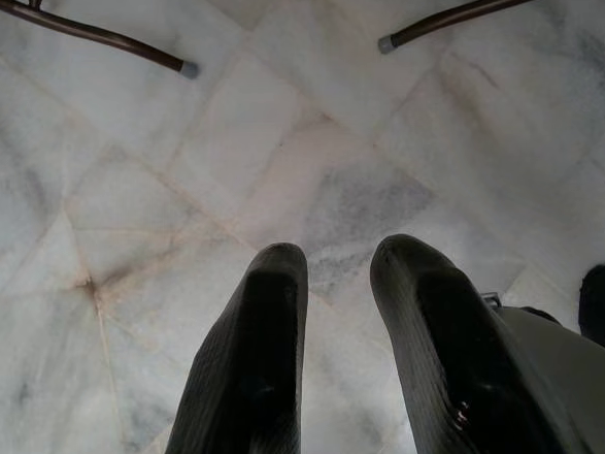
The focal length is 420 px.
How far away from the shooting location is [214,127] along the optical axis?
2.359 ft

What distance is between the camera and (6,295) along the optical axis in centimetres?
74.8

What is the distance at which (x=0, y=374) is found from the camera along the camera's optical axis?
2.439 ft

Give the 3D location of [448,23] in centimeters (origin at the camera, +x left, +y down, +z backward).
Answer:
(-21.6, -30.0, -60.9)

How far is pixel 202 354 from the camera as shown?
3.35 inches

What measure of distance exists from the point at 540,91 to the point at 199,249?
0.619 m

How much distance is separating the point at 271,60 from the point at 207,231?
1.023 ft

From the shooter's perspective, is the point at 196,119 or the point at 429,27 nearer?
the point at 429,27

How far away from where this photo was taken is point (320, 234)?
692mm

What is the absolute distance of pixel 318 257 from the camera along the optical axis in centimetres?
69.0

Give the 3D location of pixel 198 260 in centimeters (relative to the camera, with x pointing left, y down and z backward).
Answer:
(17.5, 5.7, -71.0)

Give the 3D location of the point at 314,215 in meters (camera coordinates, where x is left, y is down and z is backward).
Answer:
(-0.021, -0.019, -0.694)

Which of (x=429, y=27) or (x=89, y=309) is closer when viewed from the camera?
(x=429, y=27)

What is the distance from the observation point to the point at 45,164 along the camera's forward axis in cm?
75.2

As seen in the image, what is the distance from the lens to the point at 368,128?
2.274ft

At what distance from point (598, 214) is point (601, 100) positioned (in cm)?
18.3

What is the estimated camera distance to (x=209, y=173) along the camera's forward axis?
2.347ft

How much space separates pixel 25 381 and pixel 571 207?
964mm

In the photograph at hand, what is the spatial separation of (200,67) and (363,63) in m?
0.281

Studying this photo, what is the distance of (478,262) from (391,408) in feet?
0.892
